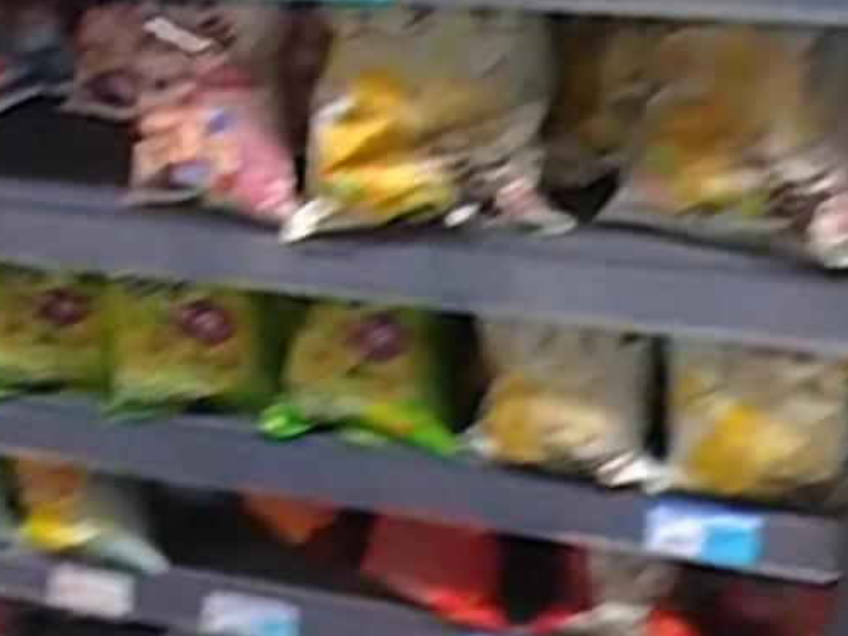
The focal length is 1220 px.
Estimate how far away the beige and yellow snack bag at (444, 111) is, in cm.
78.5
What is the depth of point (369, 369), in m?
0.954
